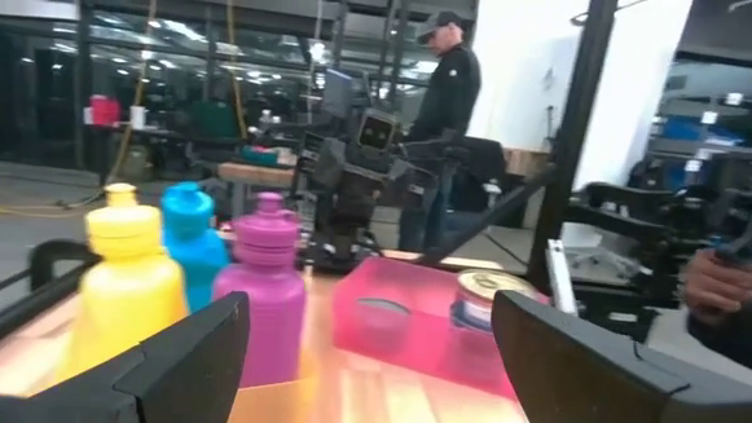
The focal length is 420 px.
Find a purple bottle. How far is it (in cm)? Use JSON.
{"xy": [264, 276], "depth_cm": 30.7}
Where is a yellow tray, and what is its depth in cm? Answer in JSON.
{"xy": [273, 406], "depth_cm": 31.8}
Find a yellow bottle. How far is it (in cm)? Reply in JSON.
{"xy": [132, 292], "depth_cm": 28.8}
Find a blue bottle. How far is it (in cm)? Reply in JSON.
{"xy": [196, 246], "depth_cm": 42.0}
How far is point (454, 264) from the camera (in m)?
0.81
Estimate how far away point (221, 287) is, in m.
0.31
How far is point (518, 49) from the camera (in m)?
4.28
